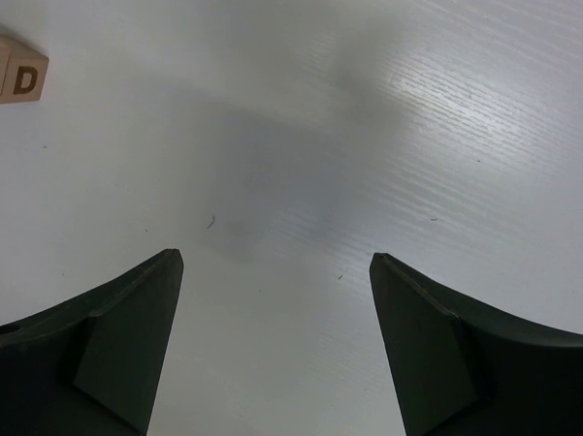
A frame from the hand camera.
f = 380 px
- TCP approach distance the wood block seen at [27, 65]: 13 centimetres
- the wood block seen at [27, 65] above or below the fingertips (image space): Above
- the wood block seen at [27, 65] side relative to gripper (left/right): Left
